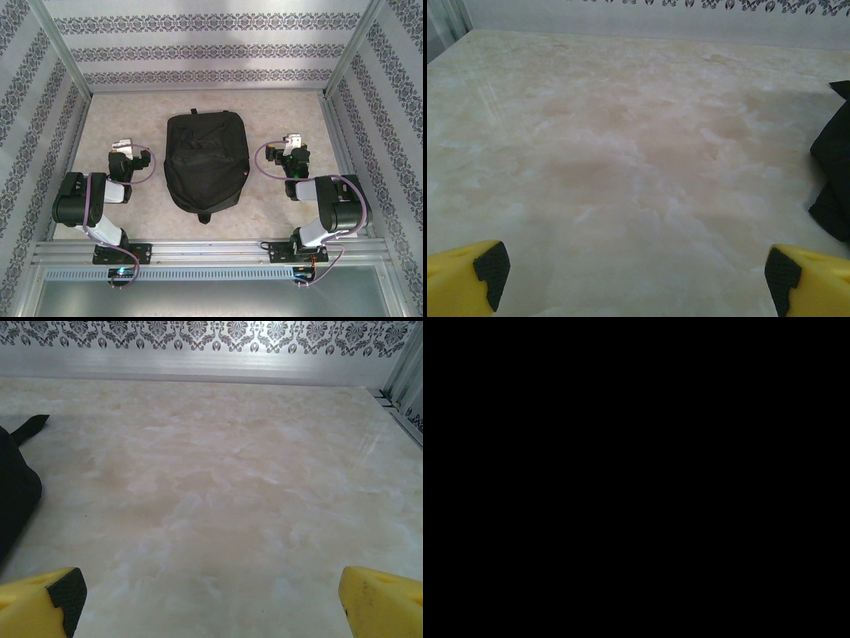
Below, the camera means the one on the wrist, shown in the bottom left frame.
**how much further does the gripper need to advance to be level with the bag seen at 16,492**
10.9 cm

